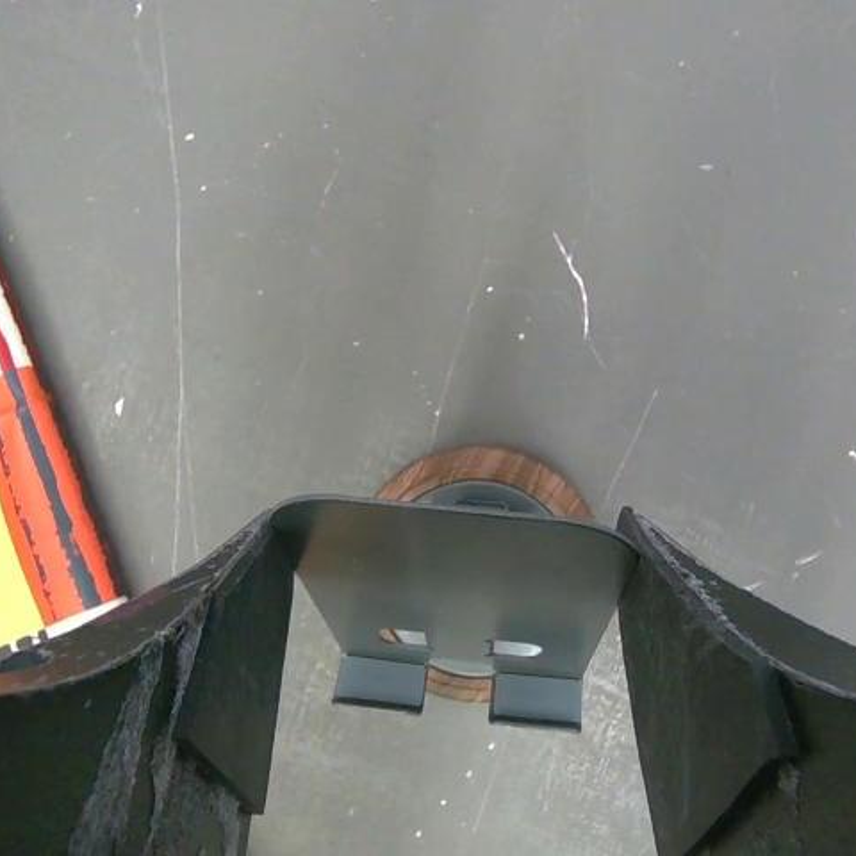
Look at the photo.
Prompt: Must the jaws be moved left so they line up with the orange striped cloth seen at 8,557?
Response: yes

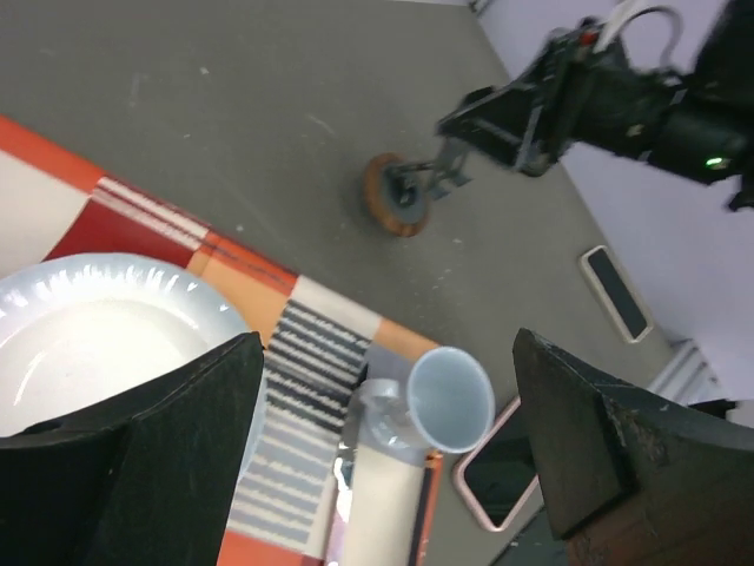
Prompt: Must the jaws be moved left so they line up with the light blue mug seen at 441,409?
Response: no

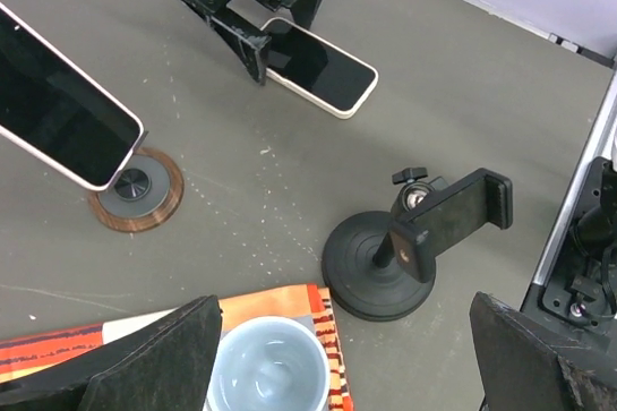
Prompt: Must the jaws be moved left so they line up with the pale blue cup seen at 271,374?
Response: yes

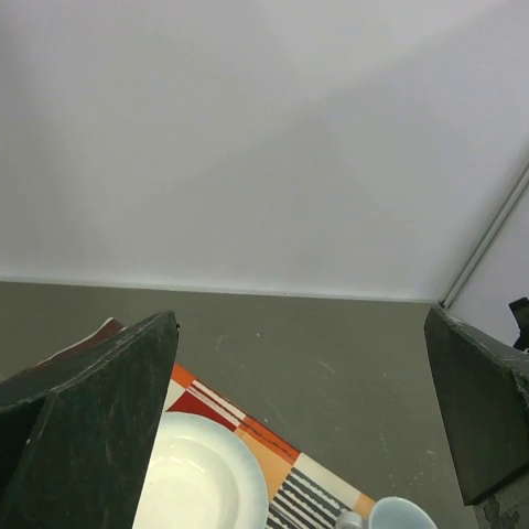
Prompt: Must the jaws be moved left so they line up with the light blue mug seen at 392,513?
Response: no

